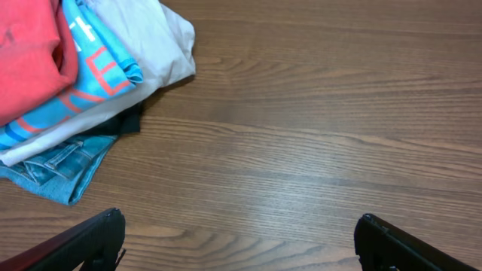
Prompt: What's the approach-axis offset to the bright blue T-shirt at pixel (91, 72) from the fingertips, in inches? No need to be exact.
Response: 8 inches ahead.

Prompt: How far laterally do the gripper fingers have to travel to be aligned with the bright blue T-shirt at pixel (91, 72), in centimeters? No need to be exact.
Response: 17 centimeters left to line up with the bright blue T-shirt at pixel (91, 72).

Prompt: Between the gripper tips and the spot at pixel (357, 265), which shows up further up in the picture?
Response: The gripper tips are further up in the picture.

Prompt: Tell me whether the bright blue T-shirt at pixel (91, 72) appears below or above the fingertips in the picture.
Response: The bright blue T-shirt at pixel (91, 72) appears above the fingertips in the picture.

